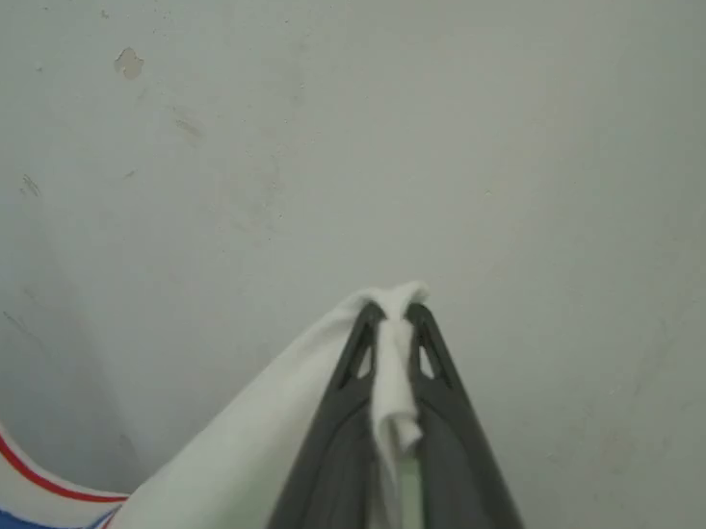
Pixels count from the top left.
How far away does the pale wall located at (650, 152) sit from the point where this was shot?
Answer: approx. 23.5 centimeters
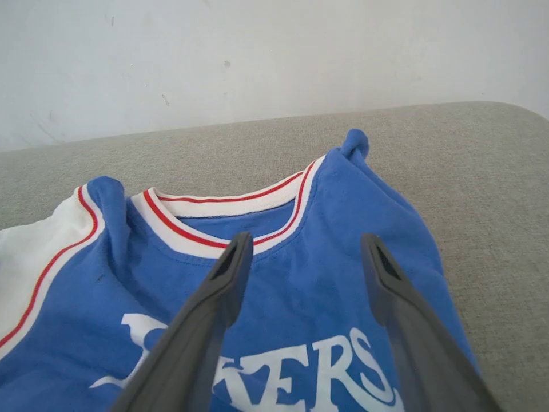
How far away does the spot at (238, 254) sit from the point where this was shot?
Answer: approx. 9.5 centimeters
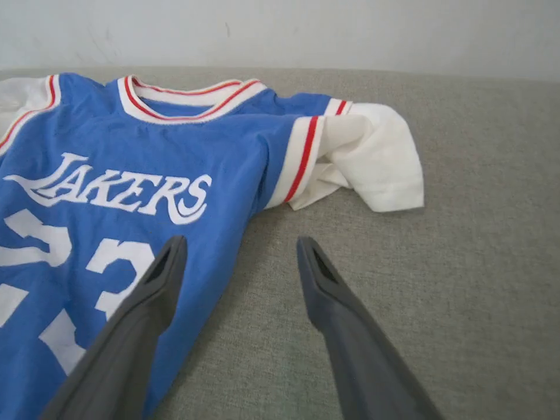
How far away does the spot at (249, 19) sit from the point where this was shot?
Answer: approx. 42.6 centimeters
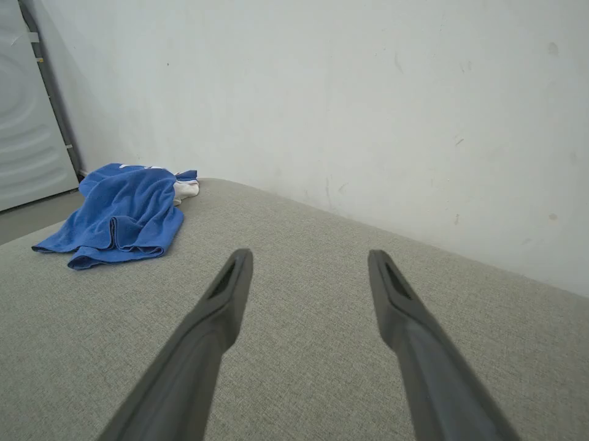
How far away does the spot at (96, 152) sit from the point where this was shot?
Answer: approx. 138.2 centimeters
